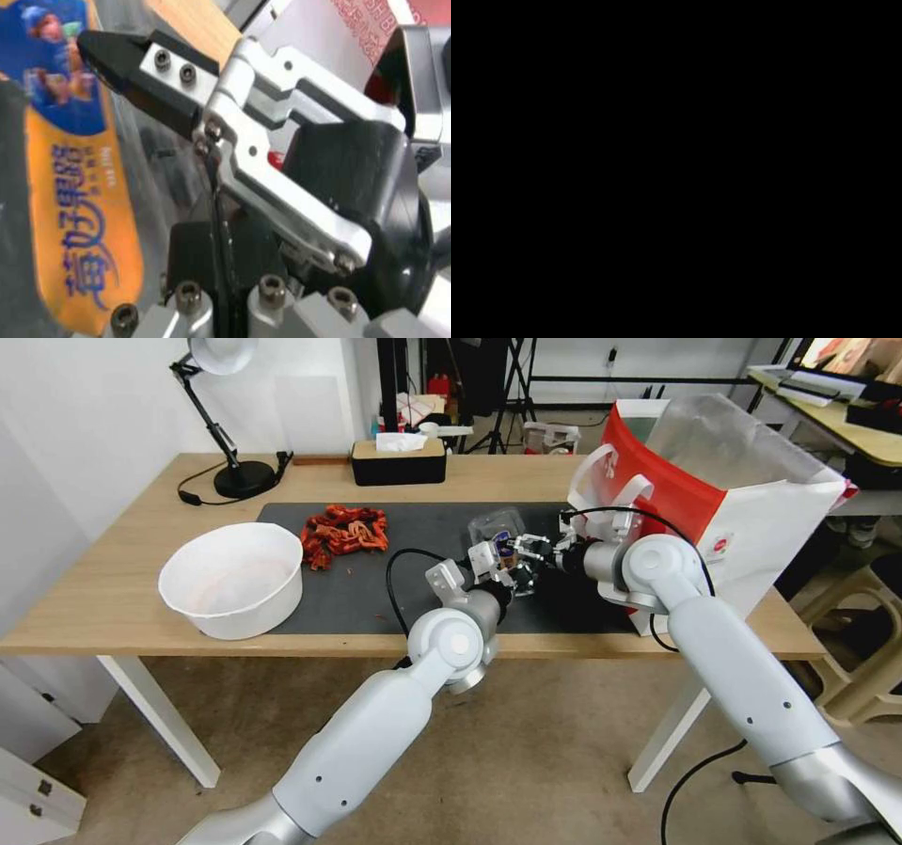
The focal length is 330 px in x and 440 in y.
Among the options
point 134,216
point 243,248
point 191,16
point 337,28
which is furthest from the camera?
point 191,16

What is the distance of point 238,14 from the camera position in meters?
3.057

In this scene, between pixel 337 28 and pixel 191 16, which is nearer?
pixel 337 28

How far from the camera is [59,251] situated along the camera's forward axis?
0.462 ft

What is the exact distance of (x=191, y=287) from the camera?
9.5cm

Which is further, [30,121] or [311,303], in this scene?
[30,121]

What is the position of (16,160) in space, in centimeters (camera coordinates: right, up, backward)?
(-9.9, 0.3, -14.4)

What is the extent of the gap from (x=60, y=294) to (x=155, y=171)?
0.110m

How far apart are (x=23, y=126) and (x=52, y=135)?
15mm

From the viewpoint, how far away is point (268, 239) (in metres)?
0.118

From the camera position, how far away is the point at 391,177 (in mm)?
93

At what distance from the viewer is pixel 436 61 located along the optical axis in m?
0.136

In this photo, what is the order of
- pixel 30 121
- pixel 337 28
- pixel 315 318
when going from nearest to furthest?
pixel 315 318 < pixel 30 121 < pixel 337 28

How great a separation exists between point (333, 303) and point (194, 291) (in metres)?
0.038

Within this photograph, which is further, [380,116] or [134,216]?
[134,216]

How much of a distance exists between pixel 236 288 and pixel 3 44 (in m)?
0.161

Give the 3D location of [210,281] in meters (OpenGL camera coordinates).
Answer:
(-0.005, -0.026, -0.102)

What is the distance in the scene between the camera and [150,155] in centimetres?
23.5

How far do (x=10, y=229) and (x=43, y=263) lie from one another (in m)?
0.018

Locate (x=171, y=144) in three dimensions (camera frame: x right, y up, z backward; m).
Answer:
(-0.044, 0.015, -0.267)

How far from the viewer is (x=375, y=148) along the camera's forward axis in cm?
9.4

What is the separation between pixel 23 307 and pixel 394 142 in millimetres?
135

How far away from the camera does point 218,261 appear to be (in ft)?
0.364
